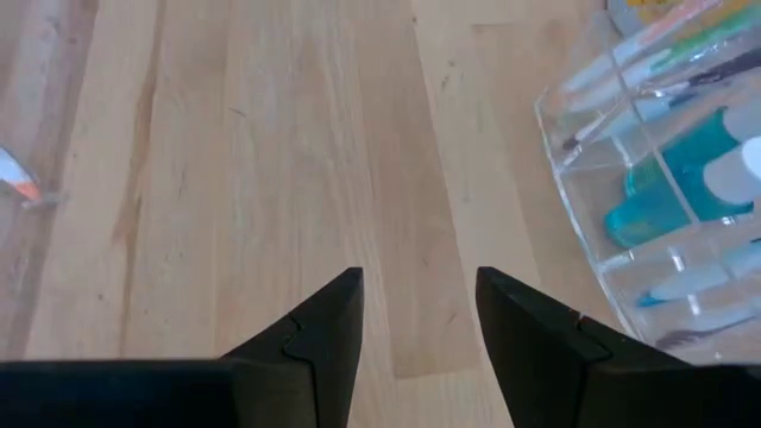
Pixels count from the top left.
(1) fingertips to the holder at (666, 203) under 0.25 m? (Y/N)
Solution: Y
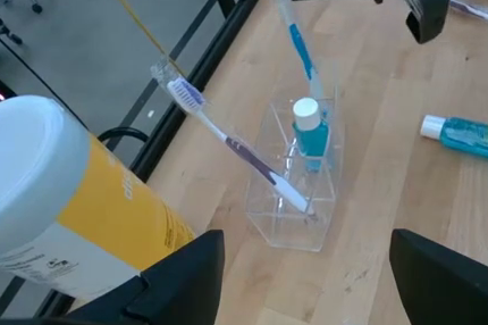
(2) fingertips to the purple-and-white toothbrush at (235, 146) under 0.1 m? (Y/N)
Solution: N
